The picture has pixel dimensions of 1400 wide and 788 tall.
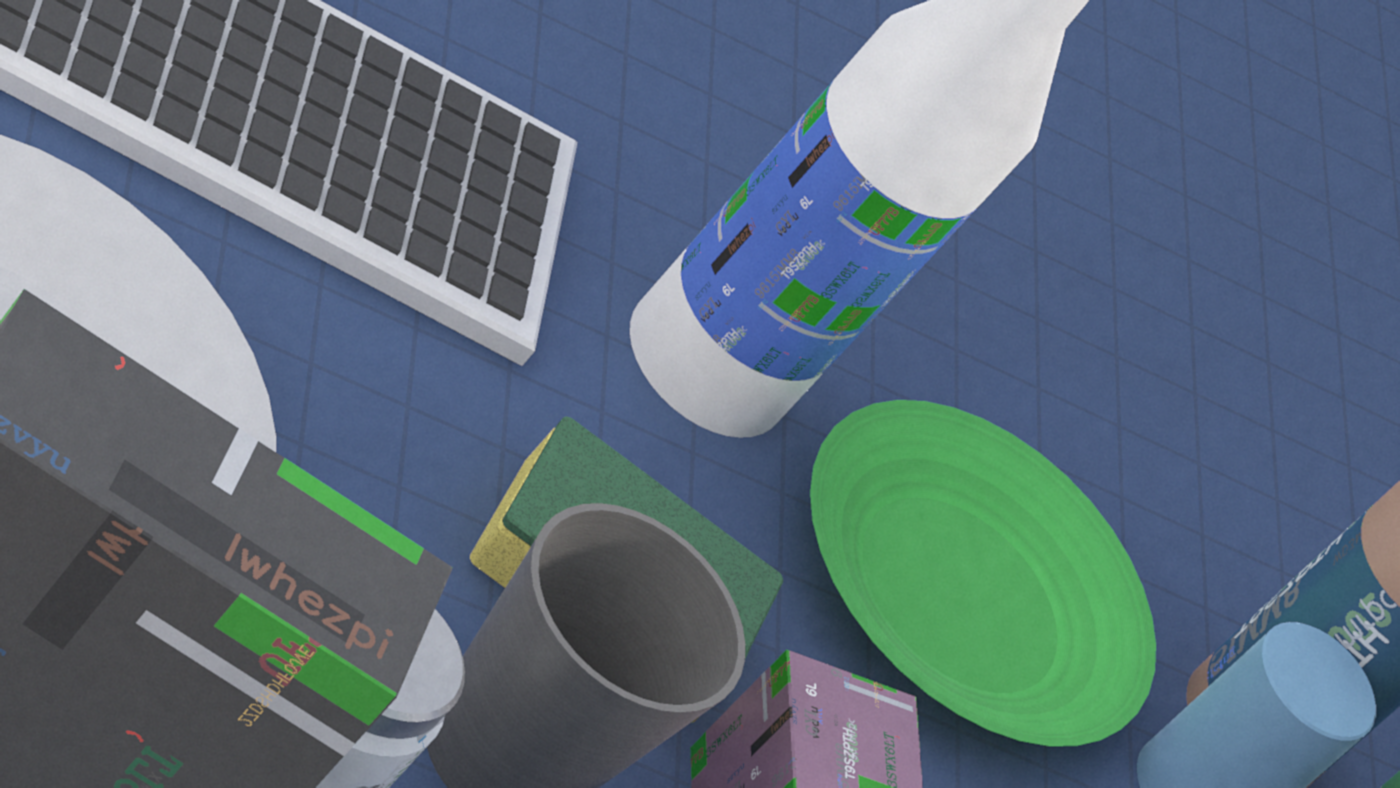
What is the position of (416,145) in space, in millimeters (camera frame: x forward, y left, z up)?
(1986, 115, 101)

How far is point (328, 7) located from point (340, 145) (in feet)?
0.26

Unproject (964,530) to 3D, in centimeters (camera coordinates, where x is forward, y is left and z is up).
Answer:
(205.0, -11.1, -5.7)

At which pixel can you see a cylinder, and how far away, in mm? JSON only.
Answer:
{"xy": [1266, 718], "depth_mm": 1964}

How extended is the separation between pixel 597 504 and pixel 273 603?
0.30 m

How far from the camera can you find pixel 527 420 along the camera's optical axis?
1.95m

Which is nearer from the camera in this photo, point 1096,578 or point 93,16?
point 93,16

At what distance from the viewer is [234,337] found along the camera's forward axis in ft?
6.08

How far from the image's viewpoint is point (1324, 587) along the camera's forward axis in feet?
6.58

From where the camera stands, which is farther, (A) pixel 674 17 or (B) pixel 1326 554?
(A) pixel 674 17

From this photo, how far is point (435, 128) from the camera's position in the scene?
2003 millimetres

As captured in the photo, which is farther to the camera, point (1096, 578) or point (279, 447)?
point (1096, 578)

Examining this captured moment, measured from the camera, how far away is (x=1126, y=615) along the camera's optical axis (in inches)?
80.76

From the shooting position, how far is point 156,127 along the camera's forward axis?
1.91m

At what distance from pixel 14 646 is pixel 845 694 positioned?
1.358 ft

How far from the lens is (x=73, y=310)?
184.1 cm

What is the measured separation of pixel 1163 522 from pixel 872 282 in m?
0.25

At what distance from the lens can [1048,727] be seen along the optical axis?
198.2 centimetres
